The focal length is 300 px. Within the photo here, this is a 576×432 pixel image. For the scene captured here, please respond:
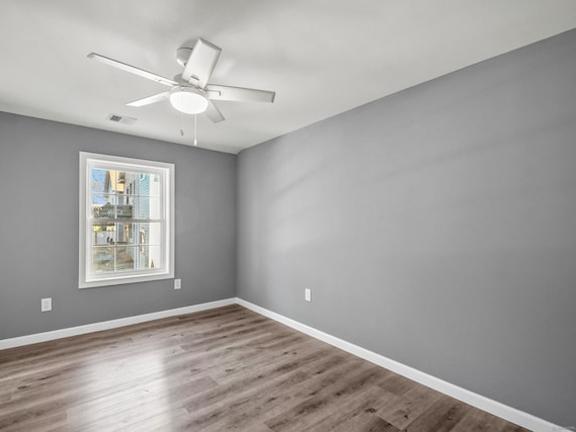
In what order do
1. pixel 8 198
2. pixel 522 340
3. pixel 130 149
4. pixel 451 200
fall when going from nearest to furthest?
1. pixel 522 340
2. pixel 451 200
3. pixel 8 198
4. pixel 130 149

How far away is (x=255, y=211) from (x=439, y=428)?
3.14 meters

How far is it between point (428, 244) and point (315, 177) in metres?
1.43

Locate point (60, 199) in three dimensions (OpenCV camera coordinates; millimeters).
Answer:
(-2510, -178, 3240)

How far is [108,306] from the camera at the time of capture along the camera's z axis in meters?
3.54

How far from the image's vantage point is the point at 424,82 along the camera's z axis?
2.46 metres

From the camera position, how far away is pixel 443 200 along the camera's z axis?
2.33 metres

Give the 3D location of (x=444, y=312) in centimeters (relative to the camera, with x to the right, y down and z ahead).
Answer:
(119, 73, 230)

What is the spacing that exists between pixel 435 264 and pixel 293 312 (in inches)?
73.7

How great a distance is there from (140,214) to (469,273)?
3.73m

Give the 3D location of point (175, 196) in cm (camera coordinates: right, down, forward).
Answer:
(-155, -26, 409)

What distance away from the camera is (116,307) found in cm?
360

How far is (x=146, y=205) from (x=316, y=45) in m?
3.08

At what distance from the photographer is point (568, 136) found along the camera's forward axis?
1.81 metres

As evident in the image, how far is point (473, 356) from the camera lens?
2148 millimetres

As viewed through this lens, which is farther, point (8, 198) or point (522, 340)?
point (8, 198)

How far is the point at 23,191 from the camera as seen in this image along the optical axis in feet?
9.95

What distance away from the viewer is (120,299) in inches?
143

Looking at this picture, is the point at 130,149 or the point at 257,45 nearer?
the point at 257,45

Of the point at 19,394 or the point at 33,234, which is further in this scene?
the point at 33,234

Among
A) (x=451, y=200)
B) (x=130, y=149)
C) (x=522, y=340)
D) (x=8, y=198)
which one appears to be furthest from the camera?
(x=130, y=149)

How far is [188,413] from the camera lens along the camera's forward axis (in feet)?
6.54

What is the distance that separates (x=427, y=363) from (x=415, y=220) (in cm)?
114
